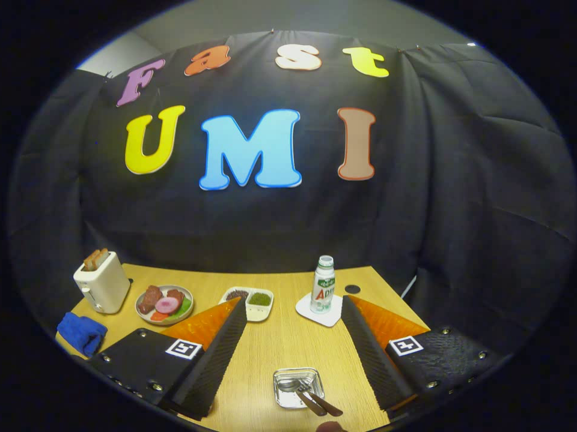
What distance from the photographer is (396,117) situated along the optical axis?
609mm

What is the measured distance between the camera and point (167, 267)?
2.268ft

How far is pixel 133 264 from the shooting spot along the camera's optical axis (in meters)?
0.665

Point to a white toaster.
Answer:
(101, 281)

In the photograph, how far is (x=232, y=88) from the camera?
1.825ft

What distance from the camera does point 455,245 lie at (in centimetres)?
51.6

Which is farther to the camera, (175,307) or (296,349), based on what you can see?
(175,307)

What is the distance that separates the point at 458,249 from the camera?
0.502 m

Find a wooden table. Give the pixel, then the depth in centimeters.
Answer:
[278, 342], 37.2 centimeters

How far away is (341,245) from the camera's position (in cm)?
72.1

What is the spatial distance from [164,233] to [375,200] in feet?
2.687

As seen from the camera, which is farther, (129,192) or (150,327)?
(129,192)

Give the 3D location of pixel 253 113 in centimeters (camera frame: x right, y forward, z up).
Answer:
(-12.1, 58.4, 40.6)

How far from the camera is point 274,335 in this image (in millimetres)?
395

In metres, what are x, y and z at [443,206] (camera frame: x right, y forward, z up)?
(0.588, 0.580, 0.051)

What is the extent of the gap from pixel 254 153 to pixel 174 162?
297 millimetres

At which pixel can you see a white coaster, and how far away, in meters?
[329, 318], 0.440 meters

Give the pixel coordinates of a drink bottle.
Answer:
(323, 285)

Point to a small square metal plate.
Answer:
(299,386)

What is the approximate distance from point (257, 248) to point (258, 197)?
0.701ft

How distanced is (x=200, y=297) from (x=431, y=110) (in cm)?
121.3

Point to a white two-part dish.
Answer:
[249,303]

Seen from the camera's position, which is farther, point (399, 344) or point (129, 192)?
point (129, 192)
